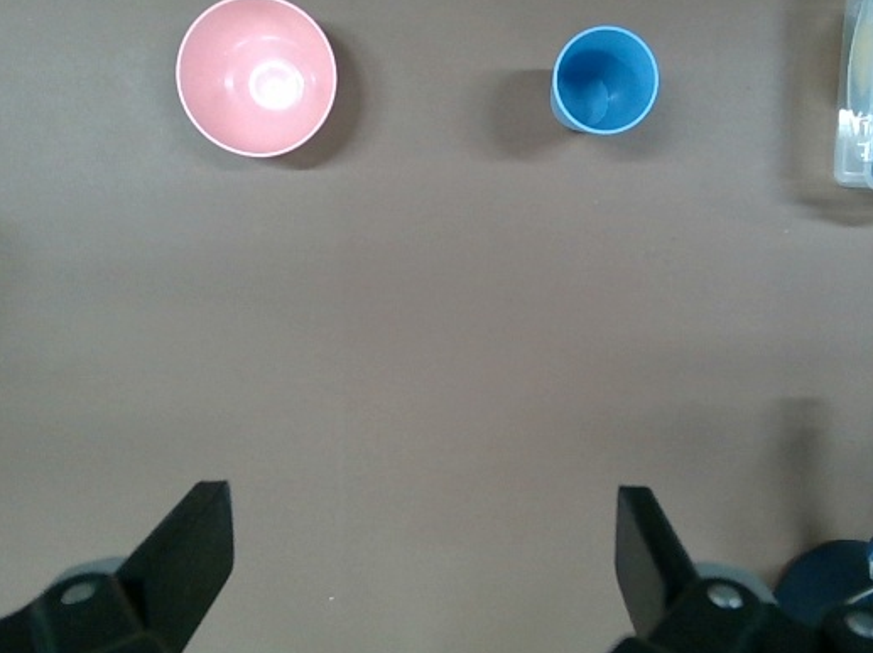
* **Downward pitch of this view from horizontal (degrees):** 79
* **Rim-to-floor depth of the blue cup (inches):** 4.0
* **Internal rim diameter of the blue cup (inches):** 3.0
